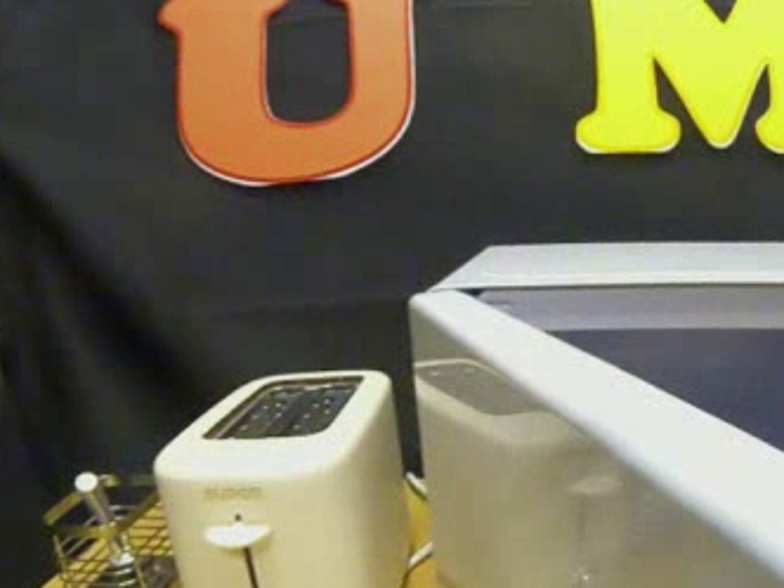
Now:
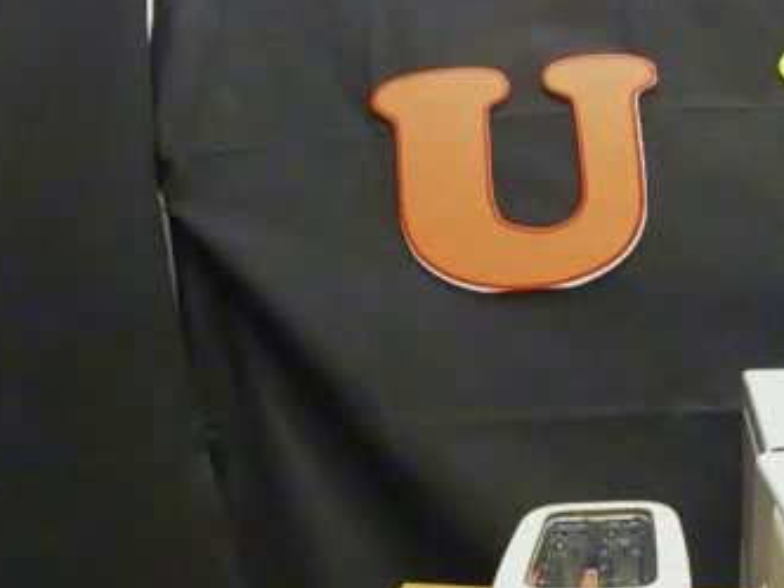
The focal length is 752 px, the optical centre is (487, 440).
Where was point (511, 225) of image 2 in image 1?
[281, 121]
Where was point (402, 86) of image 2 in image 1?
out of view
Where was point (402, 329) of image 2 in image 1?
[175, 226]
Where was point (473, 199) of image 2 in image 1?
[246, 99]
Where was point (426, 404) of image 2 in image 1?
[195, 301]
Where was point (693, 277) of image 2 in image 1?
[461, 168]
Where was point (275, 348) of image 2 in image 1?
[59, 253]
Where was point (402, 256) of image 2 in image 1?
[177, 156]
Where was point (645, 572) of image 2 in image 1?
[327, 425]
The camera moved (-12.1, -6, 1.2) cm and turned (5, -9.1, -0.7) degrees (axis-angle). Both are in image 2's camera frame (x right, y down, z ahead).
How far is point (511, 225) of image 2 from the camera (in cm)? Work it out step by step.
In image 1: (281, 121)
Lens distortion: too large to triangulate
Estimated depth ≈ 73.9 cm
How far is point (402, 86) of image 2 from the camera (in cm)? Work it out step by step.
In image 1: out of view, so can't triangulate
Estimated depth ≈ 72.2 cm
